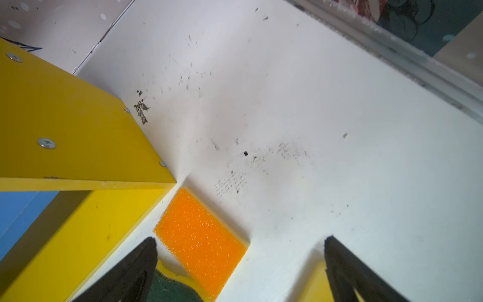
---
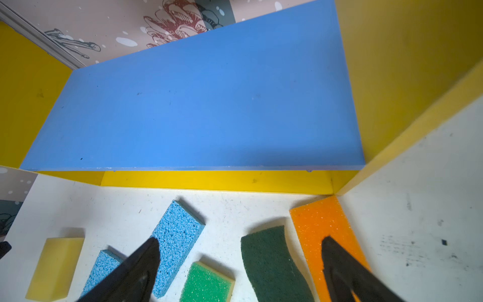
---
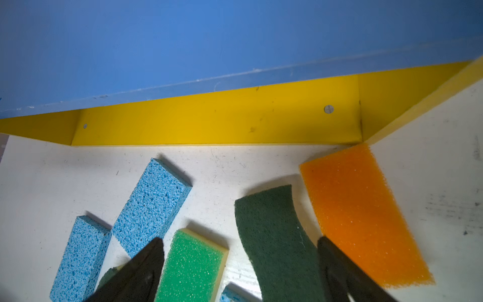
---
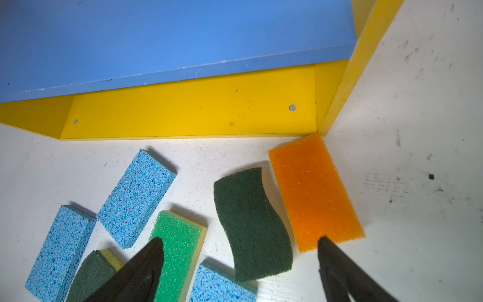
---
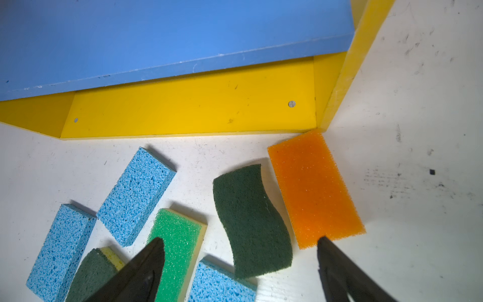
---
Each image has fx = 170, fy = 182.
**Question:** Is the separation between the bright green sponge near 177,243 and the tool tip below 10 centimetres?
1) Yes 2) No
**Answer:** 2)

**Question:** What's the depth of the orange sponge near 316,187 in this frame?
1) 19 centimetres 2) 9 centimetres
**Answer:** 1)

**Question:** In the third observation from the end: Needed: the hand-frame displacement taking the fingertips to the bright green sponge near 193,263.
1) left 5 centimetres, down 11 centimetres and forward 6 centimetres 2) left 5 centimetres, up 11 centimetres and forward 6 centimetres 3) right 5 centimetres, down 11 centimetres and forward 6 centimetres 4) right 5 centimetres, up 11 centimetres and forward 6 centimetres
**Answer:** 1)

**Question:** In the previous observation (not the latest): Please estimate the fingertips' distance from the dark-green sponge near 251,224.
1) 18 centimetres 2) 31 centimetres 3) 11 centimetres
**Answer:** 3)

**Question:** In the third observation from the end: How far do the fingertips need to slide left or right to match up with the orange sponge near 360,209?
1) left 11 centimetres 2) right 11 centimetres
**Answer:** 2)

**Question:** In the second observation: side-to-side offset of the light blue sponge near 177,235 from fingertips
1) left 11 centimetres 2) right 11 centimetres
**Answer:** 1)

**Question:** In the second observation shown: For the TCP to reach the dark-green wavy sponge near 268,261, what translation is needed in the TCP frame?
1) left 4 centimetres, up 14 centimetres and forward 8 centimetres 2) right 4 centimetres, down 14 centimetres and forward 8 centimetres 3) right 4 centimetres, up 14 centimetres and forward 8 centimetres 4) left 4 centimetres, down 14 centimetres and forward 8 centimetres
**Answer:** 2)

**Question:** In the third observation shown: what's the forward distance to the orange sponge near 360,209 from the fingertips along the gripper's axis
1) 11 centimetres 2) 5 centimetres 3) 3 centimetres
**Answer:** 2)

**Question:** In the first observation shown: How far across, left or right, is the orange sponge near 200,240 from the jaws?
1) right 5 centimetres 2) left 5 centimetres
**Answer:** 2)

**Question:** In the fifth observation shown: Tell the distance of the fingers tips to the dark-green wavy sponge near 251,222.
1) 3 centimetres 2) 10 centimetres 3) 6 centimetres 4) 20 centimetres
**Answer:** 2)

